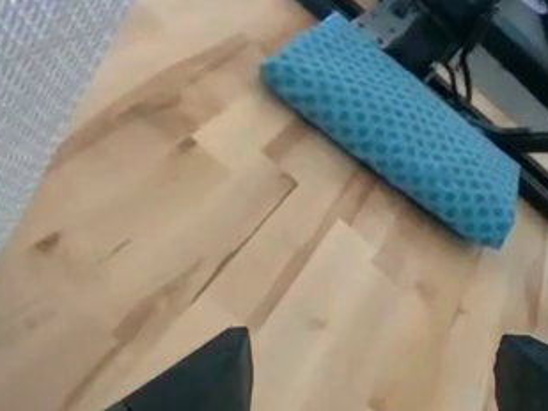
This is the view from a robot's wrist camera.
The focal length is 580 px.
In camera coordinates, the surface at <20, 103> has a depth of 0.194 metres.
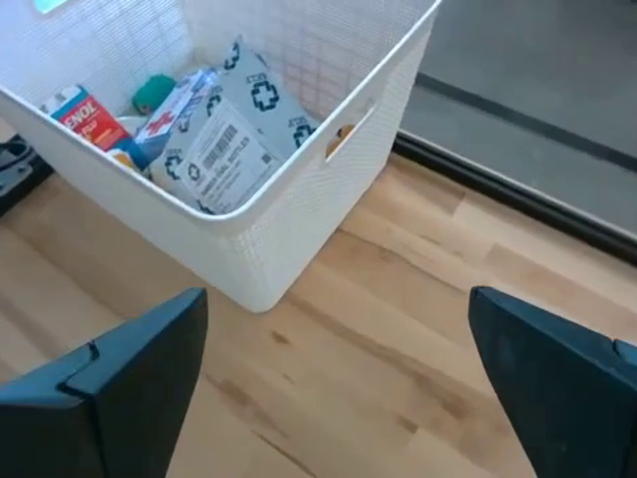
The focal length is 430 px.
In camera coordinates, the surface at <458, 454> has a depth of 0.380 metres.
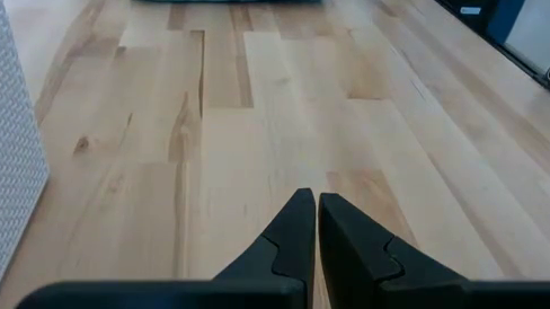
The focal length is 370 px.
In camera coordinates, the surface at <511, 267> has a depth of 0.222 metres.
